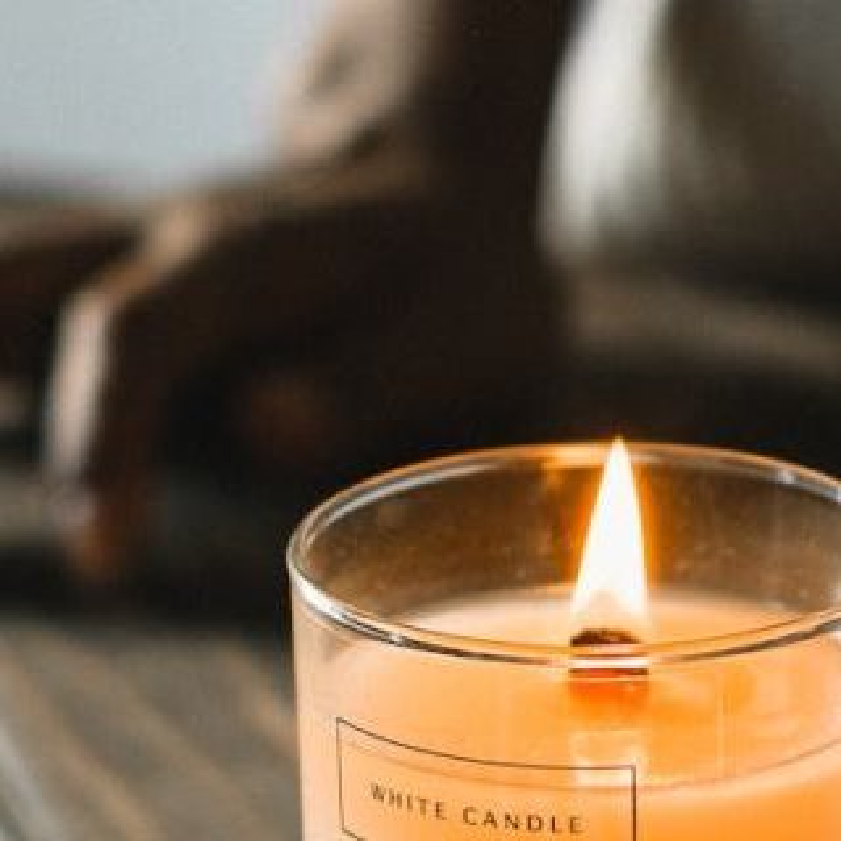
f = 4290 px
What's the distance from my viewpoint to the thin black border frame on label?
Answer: 21.0 in
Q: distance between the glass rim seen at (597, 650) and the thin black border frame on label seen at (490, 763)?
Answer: 0.8 in
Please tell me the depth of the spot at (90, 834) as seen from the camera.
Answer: 28.3 in
